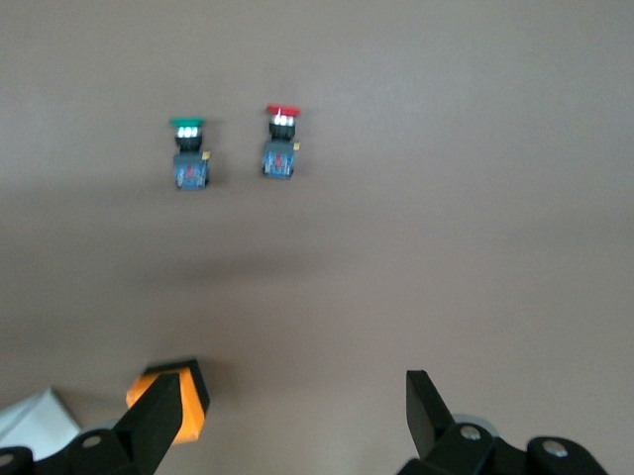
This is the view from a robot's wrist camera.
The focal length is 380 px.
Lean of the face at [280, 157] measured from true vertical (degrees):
83°
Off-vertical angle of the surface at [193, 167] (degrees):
81°
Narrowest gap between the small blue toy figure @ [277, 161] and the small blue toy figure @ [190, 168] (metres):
0.06 m
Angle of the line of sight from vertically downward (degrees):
15°
